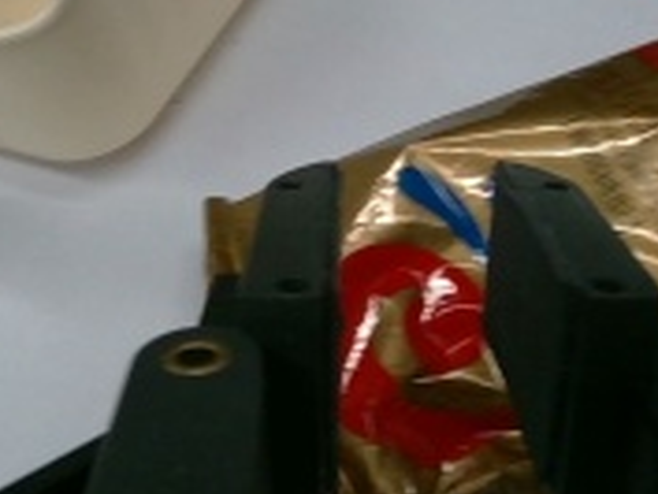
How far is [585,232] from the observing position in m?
0.085

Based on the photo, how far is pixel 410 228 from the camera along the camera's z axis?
14.0cm

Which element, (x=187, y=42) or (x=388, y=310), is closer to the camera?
(x=388, y=310)

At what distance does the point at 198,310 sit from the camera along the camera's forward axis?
0.182 m

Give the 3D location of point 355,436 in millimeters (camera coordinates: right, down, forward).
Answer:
(4, 27, 119)

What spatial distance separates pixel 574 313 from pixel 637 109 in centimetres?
8.4

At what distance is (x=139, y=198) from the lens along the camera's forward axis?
0.204 metres

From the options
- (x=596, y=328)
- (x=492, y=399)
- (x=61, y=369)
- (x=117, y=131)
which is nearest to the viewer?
(x=596, y=328)

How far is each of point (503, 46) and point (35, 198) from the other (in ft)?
0.427

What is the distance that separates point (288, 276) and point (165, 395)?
0.018 meters

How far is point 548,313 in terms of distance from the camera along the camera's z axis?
8.0 cm

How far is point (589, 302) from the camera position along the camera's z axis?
0.240 ft

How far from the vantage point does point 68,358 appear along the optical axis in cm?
18.0

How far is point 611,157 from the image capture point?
5.50 inches

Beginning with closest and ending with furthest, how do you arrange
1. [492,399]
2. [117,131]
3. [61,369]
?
[492,399], [61,369], [117,131]

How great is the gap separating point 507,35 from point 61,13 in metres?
0.116

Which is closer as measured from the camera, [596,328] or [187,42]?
[596,328]

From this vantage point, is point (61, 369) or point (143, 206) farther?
point (143, 206)

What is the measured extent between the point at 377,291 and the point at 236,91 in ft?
0.337

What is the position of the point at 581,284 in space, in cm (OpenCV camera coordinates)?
(2.4, 0.3, 7.5)

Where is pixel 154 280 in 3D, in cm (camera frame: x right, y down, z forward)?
(-4.0, 0.8, 18.9)

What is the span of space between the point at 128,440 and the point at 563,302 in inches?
1.60

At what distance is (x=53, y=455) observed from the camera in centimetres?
16.7
